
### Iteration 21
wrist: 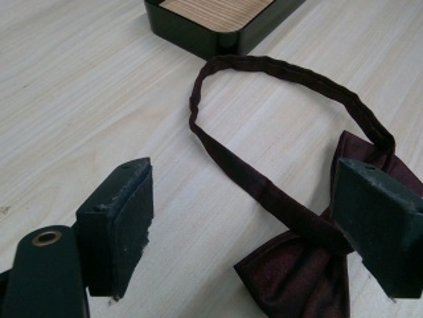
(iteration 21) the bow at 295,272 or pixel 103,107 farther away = pixel 103,107

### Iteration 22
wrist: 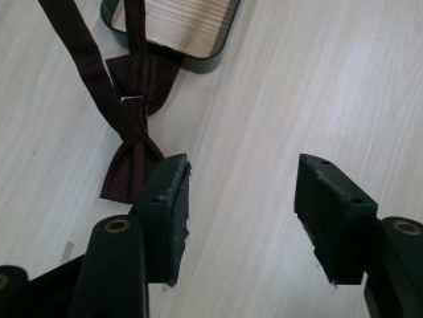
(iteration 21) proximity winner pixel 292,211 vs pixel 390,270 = pixel 390,270
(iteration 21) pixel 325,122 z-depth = 20 centimetres
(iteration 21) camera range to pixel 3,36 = 26 centimetres
